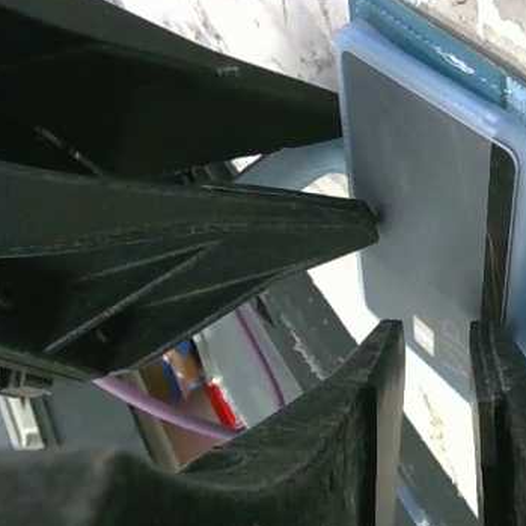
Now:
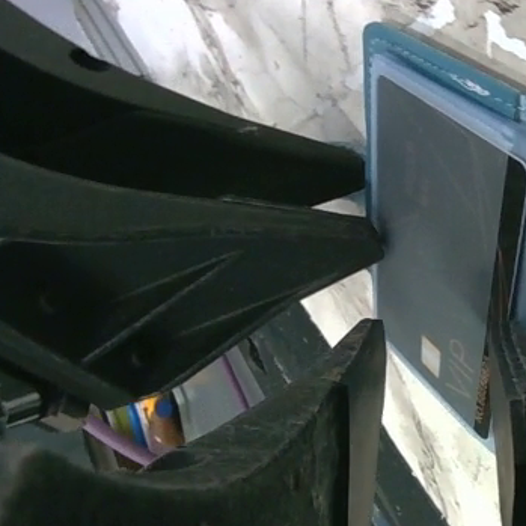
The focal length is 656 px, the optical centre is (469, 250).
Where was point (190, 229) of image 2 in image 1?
[167, 237]
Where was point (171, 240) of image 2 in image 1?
[147, 248]
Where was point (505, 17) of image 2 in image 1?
out of view
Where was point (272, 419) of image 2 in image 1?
on the gripper
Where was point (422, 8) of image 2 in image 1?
out of view
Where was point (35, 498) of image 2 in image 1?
on the gripper
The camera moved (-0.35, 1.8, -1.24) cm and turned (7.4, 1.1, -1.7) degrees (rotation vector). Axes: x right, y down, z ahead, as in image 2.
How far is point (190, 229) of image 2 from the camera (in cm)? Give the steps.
In image 1: (167, 237)
Lens distortion: small
Without the rotation = (167, 237) rotated by (-7.4, -1.1, 1.7) degrees = (149, 313)
Disparity in y = 313 - 229 = 84 px
Pixels from centre = 313 - 250 = 63 px
Depth = (focal length × move down - pixels from centre × move ahead) / disparity = (656 × 1.8 - 63 × (-1.24)) / 84 = (1180.8 - (-78.12)) / 84 = 1258.92 / 84 = 15.0 cm
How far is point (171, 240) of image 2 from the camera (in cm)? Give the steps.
In image 1: (147, 248)
Lens distortion: small
Without the rotation = (147, 248) rotated by (-7.4, -1.1, 1.7) degrees = (128, 324)
Disparity in y = 324 - 240 = 84 px
Pixels from centre = 324 - 250 = 74 px
Depth = (focal length × move down - pixels from centre × move ahead) / disparity = (656 × 1.8 - 74 × (-1.24)) / 84 = (1180.8 - (-91.76)) / 84 = 1272.56 / 84 = 15.1 cm
